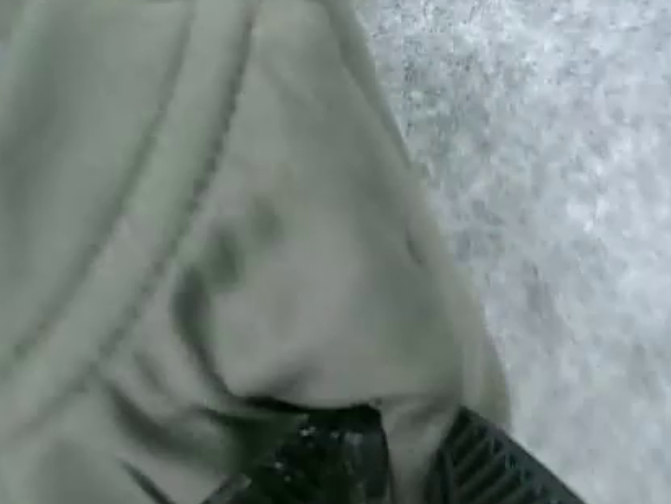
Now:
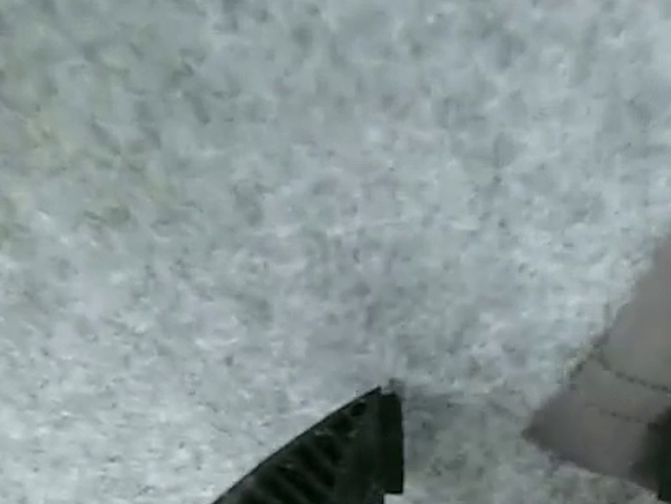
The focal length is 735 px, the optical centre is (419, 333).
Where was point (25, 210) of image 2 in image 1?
out of view
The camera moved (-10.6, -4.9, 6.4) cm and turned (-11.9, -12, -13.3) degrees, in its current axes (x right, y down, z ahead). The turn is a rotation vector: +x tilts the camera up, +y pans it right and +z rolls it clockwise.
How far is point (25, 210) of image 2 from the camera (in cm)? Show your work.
Same point in image 1: out of view, so can't triangulate
Depth ~ 10.9 cm
